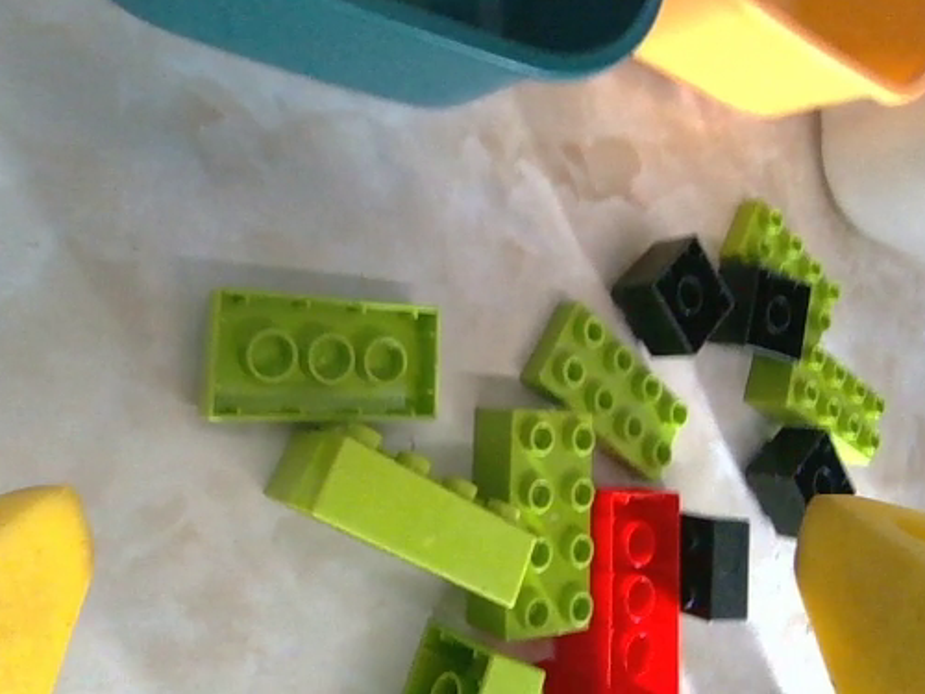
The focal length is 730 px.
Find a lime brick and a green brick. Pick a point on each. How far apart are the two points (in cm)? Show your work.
Lime brick: at (579, 367), depth ~ 23.4 cm
Green brick: at (291, 358), depth ~ 18.4 cm
Gap across the image ~ 8.3 cm
Depth gap = 23.4 - 18.4 = 5.0 cm
Total distance = sqrt(gap across the image**2 + depth gap**2) = sqrt(8.3**2 + 5.0**2) = 9.7 cm
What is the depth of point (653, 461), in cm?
24.6
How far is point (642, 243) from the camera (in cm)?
27.7
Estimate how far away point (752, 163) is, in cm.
32.1
